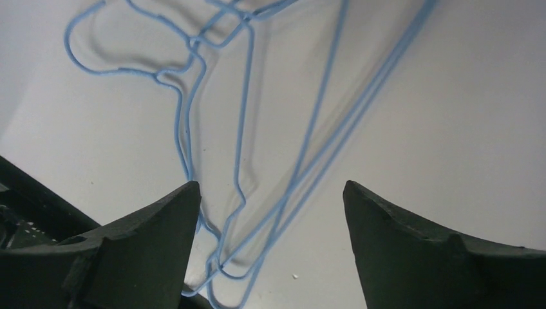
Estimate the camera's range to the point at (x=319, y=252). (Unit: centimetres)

25.3

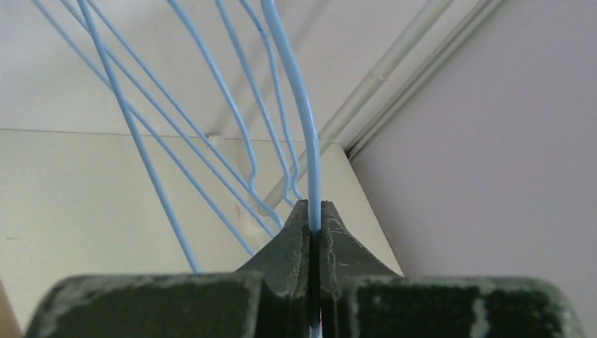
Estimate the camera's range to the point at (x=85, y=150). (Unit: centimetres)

59.5

